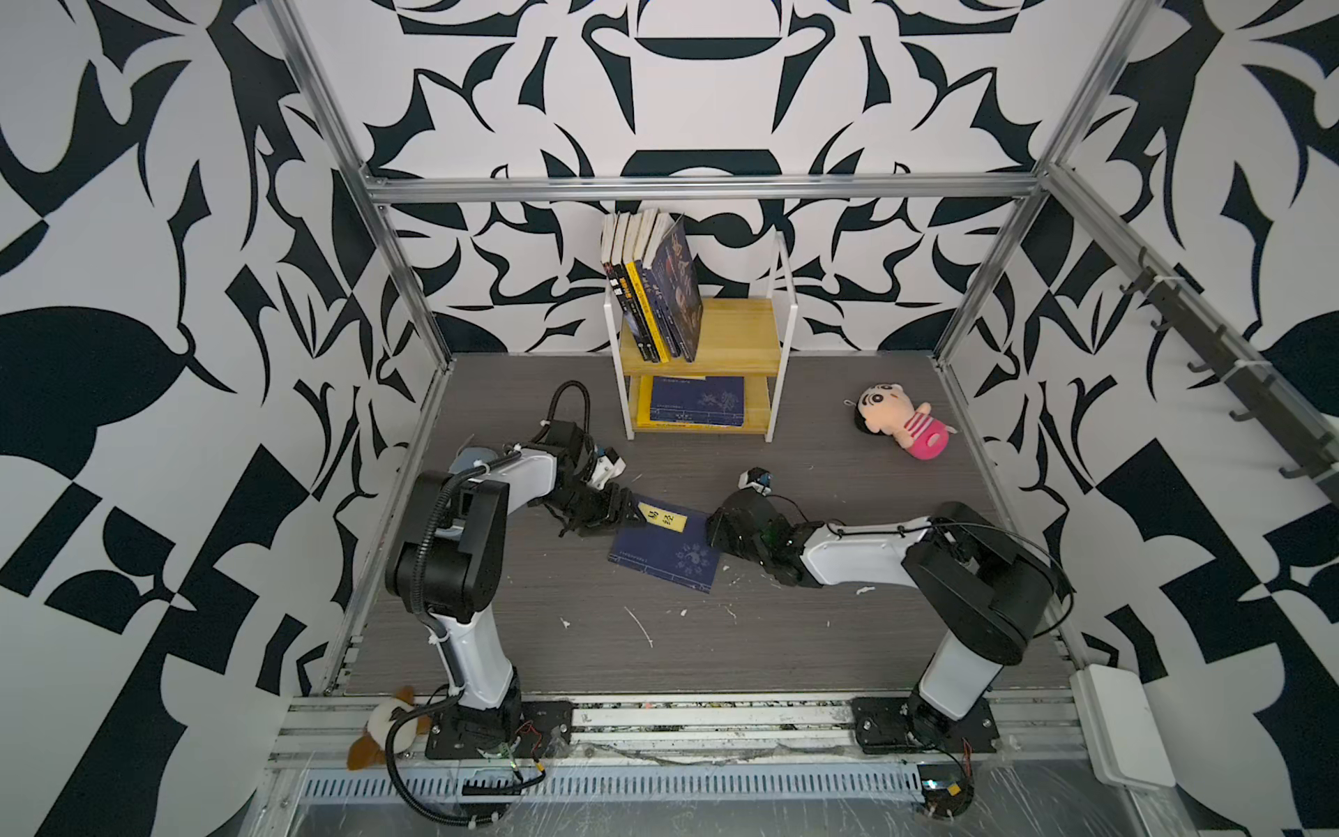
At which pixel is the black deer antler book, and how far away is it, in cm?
(639, 316), 86.0 cm
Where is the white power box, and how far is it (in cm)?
(1123, 737), 70.4 cm
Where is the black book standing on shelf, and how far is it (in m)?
(611, 270), 0.798 m
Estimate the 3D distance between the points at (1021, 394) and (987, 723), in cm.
58.6
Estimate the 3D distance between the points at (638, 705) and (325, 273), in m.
0.860
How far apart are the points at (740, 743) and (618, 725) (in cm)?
17.6
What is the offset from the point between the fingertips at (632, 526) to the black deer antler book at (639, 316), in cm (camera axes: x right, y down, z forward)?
1.7, -35.8, -7.0
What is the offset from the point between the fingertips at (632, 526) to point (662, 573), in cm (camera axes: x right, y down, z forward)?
5.3, 7.4, -2.8
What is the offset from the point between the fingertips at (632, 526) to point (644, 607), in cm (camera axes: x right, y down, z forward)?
2.5, 11.9, -6.0
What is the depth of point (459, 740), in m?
0.741
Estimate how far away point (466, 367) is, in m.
1.267
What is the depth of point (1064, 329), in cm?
91.3
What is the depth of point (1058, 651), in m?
0.839
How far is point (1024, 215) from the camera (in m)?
0.990
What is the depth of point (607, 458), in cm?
91.7
